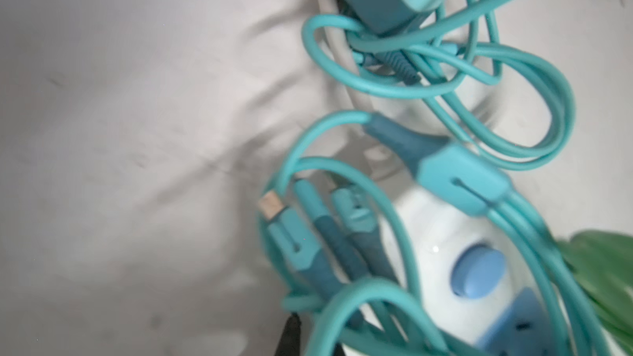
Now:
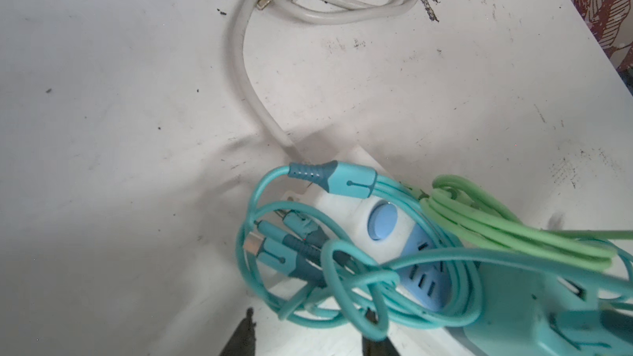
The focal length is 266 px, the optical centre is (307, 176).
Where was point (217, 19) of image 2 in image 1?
out of view
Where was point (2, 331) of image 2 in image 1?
out of view
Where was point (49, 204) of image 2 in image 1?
out of view
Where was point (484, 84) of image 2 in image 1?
out of view
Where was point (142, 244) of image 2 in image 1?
out of view
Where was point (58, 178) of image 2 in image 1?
out of view
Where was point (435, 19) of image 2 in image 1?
out of view
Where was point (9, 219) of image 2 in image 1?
out of view
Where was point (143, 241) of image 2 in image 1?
out of view
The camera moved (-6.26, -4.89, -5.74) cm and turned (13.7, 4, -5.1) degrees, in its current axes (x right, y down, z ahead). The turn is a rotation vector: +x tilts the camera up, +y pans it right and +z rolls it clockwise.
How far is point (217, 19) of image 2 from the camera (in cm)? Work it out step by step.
Match in image 1: out of view, so can't triangulate
Estimated depth ≈ 16.4 cm
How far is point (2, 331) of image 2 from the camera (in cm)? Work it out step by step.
Match in image 1: out of view, so can't triangulate
Estimated depth ≈ 9.9 cm
